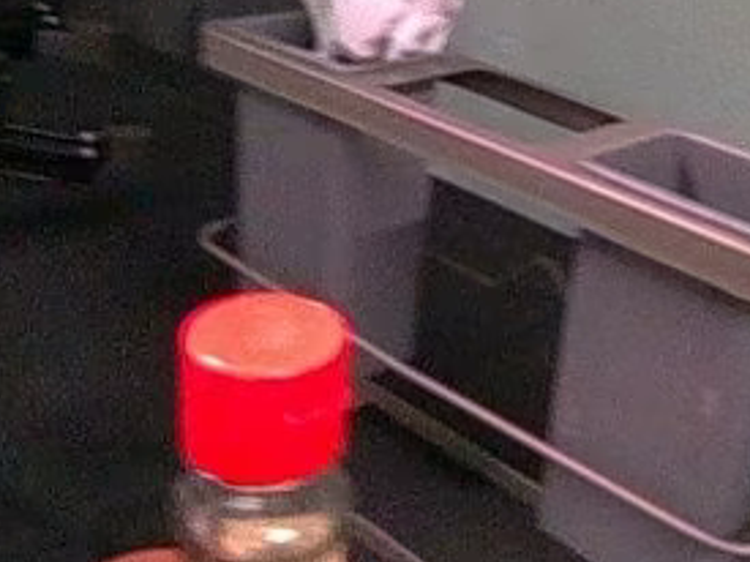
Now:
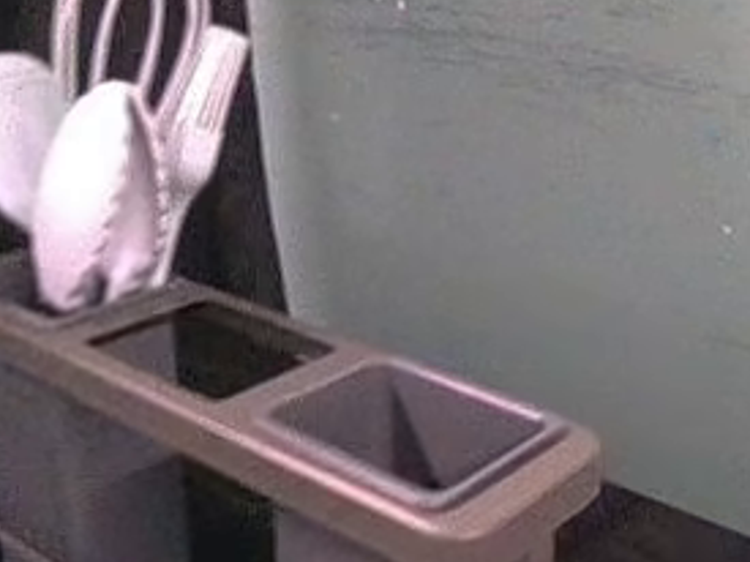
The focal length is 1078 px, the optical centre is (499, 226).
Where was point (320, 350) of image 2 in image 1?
[604, 121]
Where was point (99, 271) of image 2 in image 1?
[392, 25]
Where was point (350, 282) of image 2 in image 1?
hidden
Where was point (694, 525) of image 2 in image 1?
out of view
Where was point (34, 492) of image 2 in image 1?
[290, 237]
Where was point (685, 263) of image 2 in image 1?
out of view
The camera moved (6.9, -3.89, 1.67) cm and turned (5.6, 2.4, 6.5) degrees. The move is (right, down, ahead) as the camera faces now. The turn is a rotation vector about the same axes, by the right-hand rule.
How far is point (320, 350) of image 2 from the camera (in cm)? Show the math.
Same point in image 1: (604, 121)
Lens distortion: small
With the camera's turn undone = (604, 121) rotated by (-5.6, -2.4, -6.5) degrees = (552, 218)
Shift in x = 552 − 320 = 232 px
Pixels from centre = 552 − 499 = 53 px
Depth = (focal length × move right − pixels from centre × move ahead) / shift = (1078 × 6.9 − 53 × 1.67) / 232 = (7438.2 − 88.51) / 232 = 7349.69 / 232 = 31.7 cm
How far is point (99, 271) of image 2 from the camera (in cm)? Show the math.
Same point in image 1: (392, 25)
Lens distortion: small
With the camera's turn undone = (392, 25) rotated by (-5.6, -2.4, -6.5) degrees = (332, 147)
Shift in x = 332 − 99 = 233 px
Pixels from centre = 332 − 499 = -167 px
Depth = (focal length × move right − pixels from centre × move ahead) / shift = (1078 × 6.9 − (-167) × 1.67) / 233 = (7438.2 − (-278.89)) / 233 = 7717.09 / 233 = 33.1 cm
